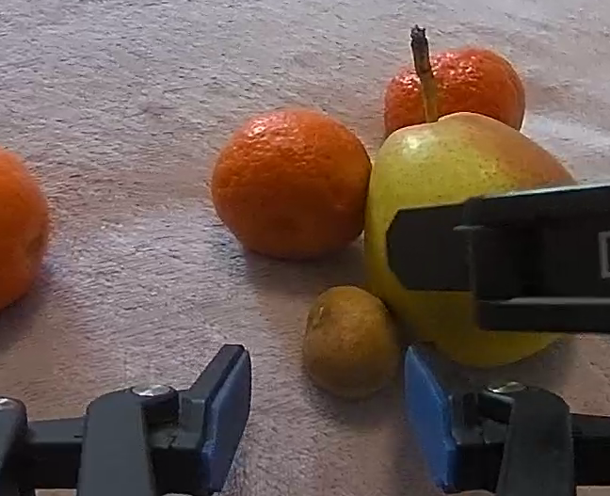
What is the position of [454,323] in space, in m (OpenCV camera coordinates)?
(0.037, 0.019, 0.170)

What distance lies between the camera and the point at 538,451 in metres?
0.09

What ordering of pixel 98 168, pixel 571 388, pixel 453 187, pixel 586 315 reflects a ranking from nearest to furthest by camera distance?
pixel 586 315, pixel 453 187, pixel 571 388, pixel 98 168

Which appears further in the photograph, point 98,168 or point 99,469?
point 98,168

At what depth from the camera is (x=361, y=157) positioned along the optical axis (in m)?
0.20

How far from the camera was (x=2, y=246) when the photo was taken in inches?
6.74

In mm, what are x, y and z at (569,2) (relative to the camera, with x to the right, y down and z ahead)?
(127, -116, 306)

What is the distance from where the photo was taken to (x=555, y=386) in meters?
0.19

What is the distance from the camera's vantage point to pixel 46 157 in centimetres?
21.9

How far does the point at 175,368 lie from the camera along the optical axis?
0.18 metres

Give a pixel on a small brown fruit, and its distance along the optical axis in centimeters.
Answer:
(351, 340), 17.2 centimeters

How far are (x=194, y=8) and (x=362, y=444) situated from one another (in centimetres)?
18.5

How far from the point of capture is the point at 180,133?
23.0cm

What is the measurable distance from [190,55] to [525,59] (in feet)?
0.45

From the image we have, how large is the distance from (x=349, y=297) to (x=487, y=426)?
74 millimetres

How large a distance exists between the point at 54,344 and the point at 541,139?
18.1cm

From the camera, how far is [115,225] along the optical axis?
0.681 ft

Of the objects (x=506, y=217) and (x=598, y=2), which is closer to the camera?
(x=506, y=217)
